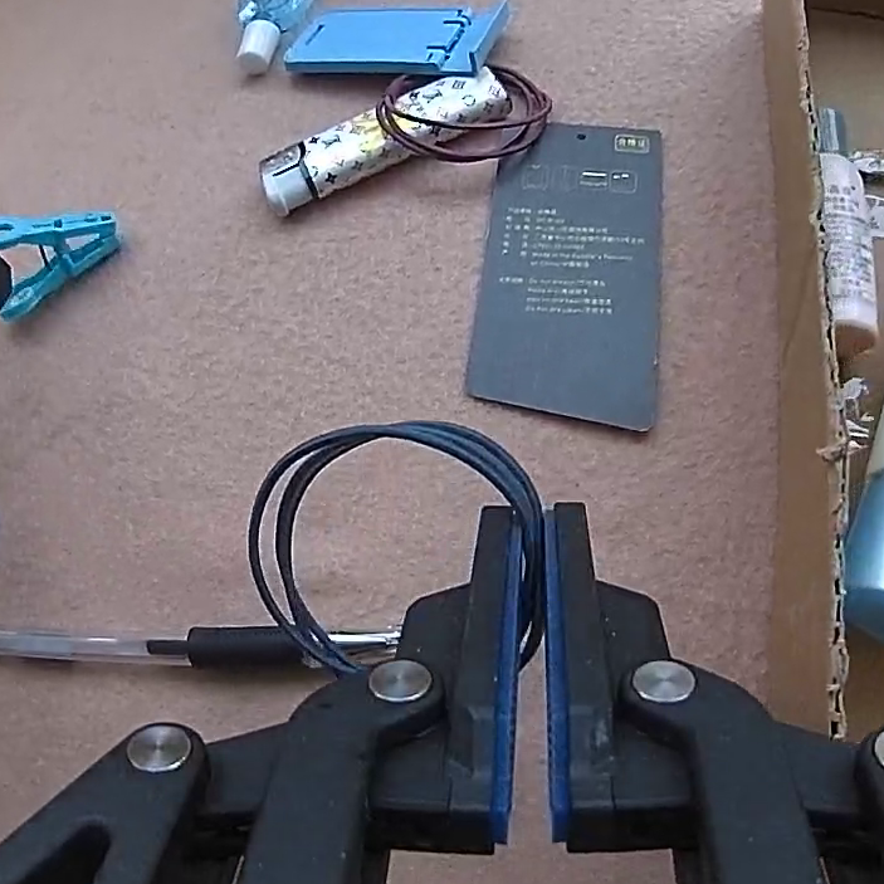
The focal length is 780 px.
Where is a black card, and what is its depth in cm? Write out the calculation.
Position in the image: (565, 331)
Endpoints: (483, 268), (659, 281)
Size in pixels = sqrt((659 - 483)^2 + (281 - 268)^2) = 176 px
Real size ≈ 4.9 cm
Distance from the camera = focal length * real size / size in pixels = 780 * 4.9 / 176 = 21.7 cm
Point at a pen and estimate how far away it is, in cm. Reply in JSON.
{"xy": [223, 643], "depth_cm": 16.8}
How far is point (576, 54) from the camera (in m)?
0.254
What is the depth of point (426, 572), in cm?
18.2
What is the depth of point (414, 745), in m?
0.071
